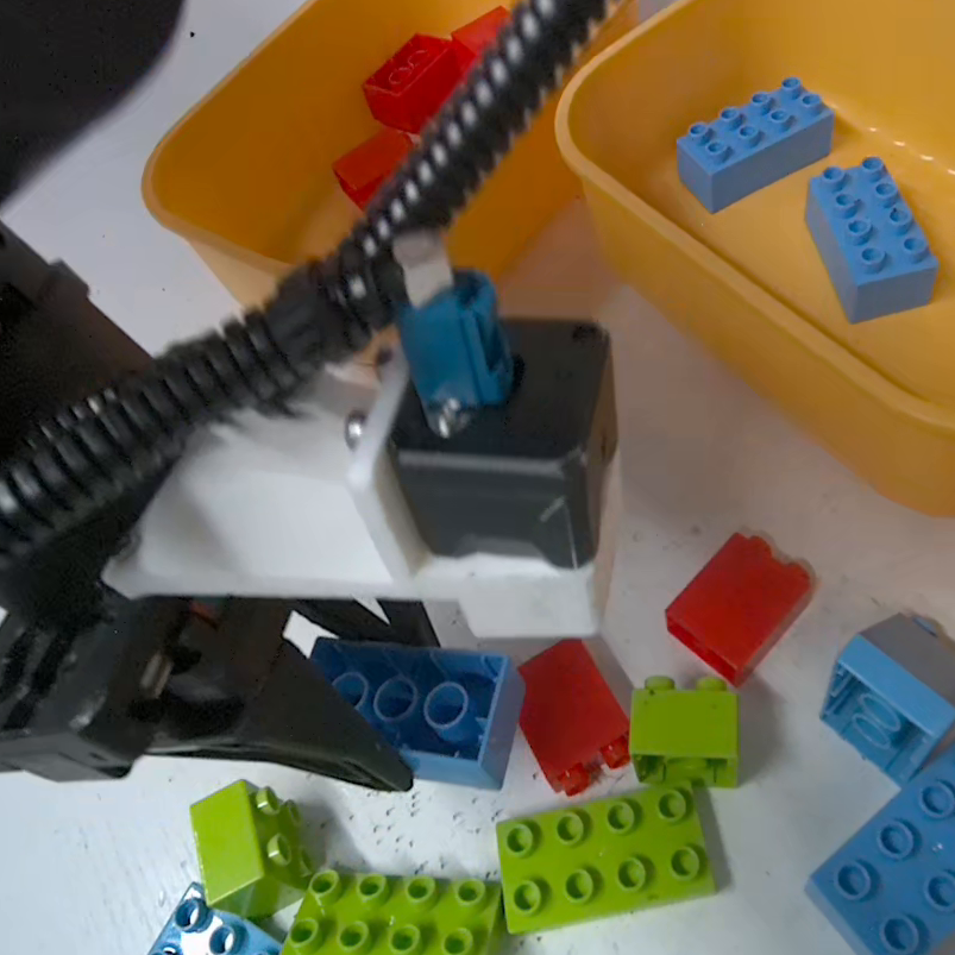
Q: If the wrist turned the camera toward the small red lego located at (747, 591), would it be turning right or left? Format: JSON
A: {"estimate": "right"}
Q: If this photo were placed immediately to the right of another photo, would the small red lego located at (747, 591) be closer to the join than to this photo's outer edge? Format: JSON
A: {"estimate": "no"}
